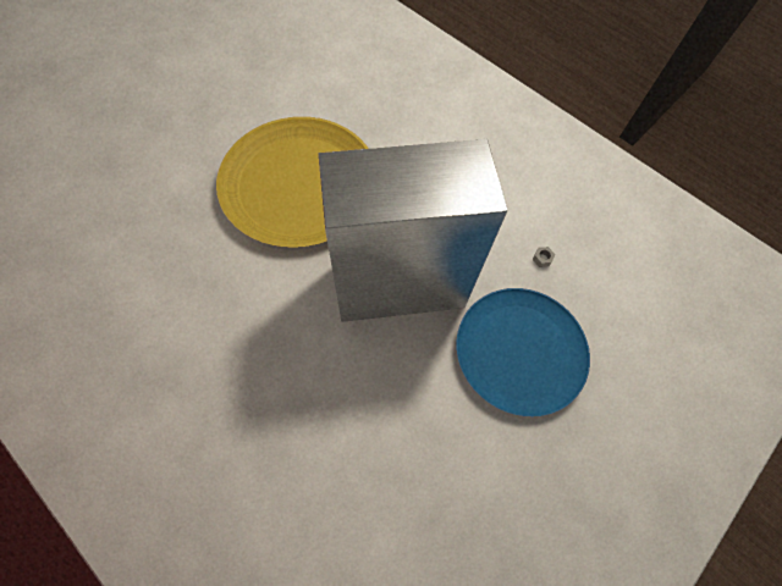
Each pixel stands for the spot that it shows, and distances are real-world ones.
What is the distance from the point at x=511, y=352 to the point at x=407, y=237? 19.3 centimeters.
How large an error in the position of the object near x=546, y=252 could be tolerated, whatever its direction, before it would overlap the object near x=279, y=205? 18.4 centimeters.
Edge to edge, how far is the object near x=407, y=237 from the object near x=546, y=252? 8.4 centimeters.
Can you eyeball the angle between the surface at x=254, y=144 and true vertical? 59°.
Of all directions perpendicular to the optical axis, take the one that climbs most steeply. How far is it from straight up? 66°.
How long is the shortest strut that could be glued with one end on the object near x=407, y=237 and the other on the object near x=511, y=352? 0.5 centimeters.
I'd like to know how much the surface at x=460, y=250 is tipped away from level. 90°.
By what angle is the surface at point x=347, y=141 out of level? 34°.
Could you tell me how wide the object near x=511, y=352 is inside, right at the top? 12.7 centimeters.
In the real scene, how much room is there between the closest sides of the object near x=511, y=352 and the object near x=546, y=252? 3.6 centimeters.
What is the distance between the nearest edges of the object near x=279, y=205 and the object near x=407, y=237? 2.2 centimeters.
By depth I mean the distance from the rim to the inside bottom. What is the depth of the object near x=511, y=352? 0.9 centimeters.
